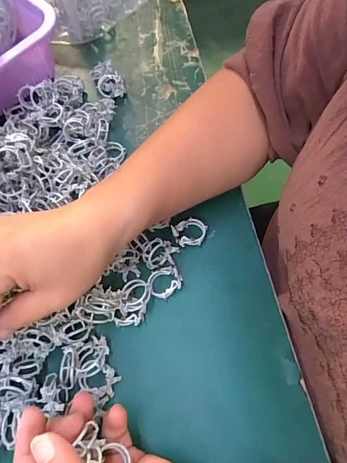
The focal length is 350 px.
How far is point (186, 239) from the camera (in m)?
0.317
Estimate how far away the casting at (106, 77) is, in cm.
39.7
